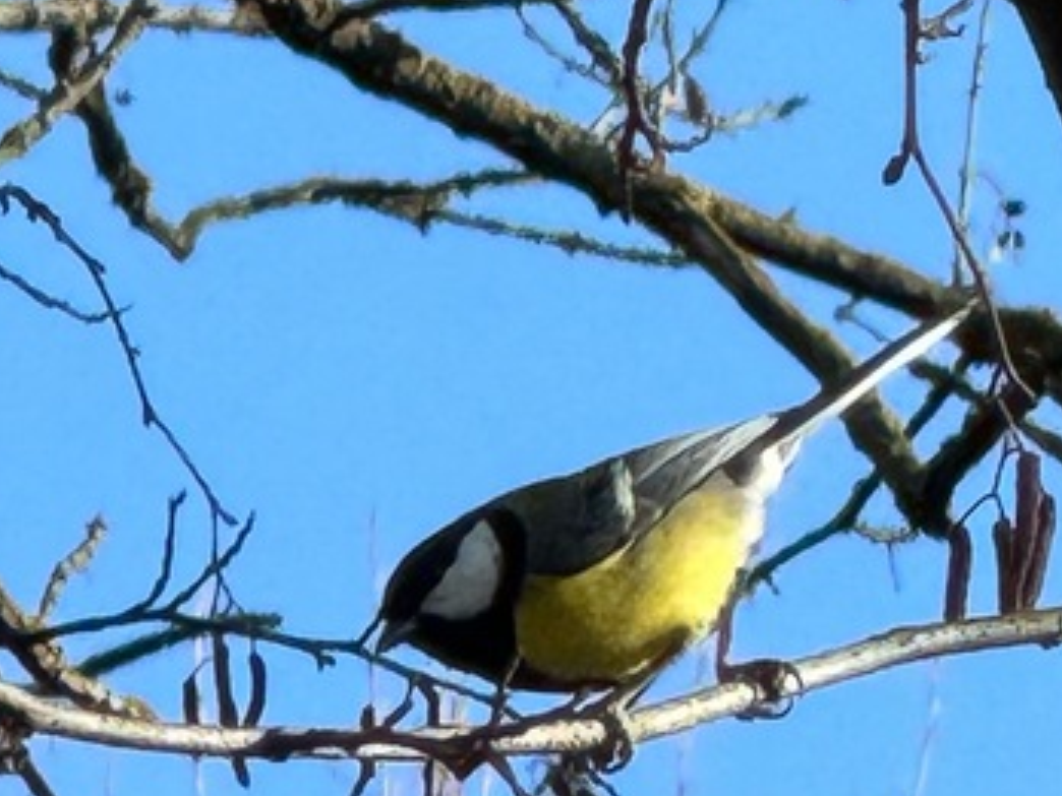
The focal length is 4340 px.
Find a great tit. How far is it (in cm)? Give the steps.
Pixel: (614, 550)
Edge pixels: (389, 648), (962, 312)
Size in pixels = √((962 − 389)² + (648 − 312)²) = 664 px
Actual size ≈ 13.3 cm
Distance = focal length × actual size ÷ size in pixels = 4340 × 13.3 ÷ 664 = 86.9 cm
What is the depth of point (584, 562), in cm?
86.5
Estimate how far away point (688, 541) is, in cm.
86.6
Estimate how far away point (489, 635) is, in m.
0.87
